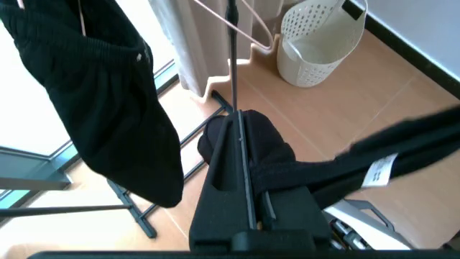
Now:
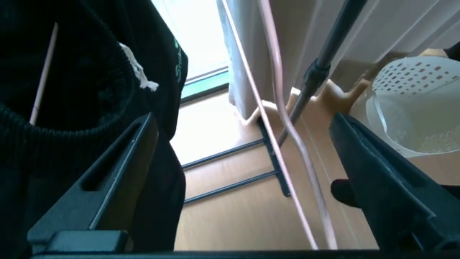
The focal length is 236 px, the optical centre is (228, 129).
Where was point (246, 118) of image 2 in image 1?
[201, 95]
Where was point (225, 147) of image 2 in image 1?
[194, 126]
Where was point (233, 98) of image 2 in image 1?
[185, 82]
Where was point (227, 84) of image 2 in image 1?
[176, 75]
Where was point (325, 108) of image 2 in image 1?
[260, 65]
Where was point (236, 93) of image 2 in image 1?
[186, 75]
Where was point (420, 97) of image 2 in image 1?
[319, 32]
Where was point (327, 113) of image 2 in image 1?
[263, 68]
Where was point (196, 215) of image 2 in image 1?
[194, 188]
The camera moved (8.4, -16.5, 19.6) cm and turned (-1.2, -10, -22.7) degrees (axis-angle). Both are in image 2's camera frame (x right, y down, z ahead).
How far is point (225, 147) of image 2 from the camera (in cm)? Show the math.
Same point in image 1: (194, 126)
Lens distortion: small
Without the rotation = (194, 126) rotated by (1.2, 10, 22.7) degrees = (239, 116)
Disparity in y = 116 - 147 = -31 px
Pixels from centre = 116 - 129 = -13 px
Depth = (focal length * move down - pixels from centre * move ahead) / disparity = (236 * (-16.5) - (-13) * 19.6) / (-31) = (-3894 - (-254.8)) / (-31) = -3639.2 / (-31) = 117.4 cm
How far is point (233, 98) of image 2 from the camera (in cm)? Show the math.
Same point in image 1: (185, 82)
Lens distortion: small
Without the rotation = (185, 82) rotated by (1.2, 10, 22.7) degrees = (248, 73)
Disparity in y = 73 - 98 = -25 px
Pixels from centre = 73 - 129 = -56 px
Depth = (focal length * move down - pixels from centre * move ahead) / disparity = (236 * (-16.5) - (-56) * 19.6) / (-25) = (-3894 - (-1097.6)) / (-25) = -2796.4 / (-25) = 111.9 cm
